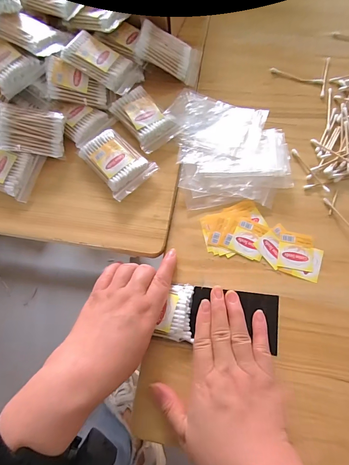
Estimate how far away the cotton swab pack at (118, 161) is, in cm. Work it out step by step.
Opposite edges: (97, 135), (139, 186)
Actual size: about 8.2 cm
Size in pixels = sqrt((139 - 97)^2 + (186 - 135)^2) = 66 px
Focal length: about 290 px
Depth = focal length * actual size / size in pixels = 290 * 8.2 / 66 = 36.0 cm
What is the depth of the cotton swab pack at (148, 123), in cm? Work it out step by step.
Opposite edges: (123, 95), (164, 144)
Actual size: about 8.3 cm
Size in pixels = sqrt((164 - 123)^2 + (144 - 95)^2) = 64 px
Depth = focal length * actual size / size in pixels = 290 * 8.3 / 64 = 37.6 cm
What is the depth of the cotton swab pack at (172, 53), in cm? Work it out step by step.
Opposite edges: (138, 37), (199, 70)
Actual size: about 9.5 cm
Size in pixels = sqrt((199 - 138)^2 + (70 - 37)^2) = 69 px
Depth = focal length * actual size / size in pixels = 290 * 9.5 / 69 = 39.9 cm
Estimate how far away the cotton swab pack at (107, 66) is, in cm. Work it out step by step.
Opposite edges: (69, 42), (135, 84)
Actual size: about 10.2 cm
Size in pixels = sqrt((135 - 69)^2 + (84 - 42)^2) = 78 px
Depth = focal length * actual size / size in pixels = 290 * 10.2 / 78 = 37.9 cm
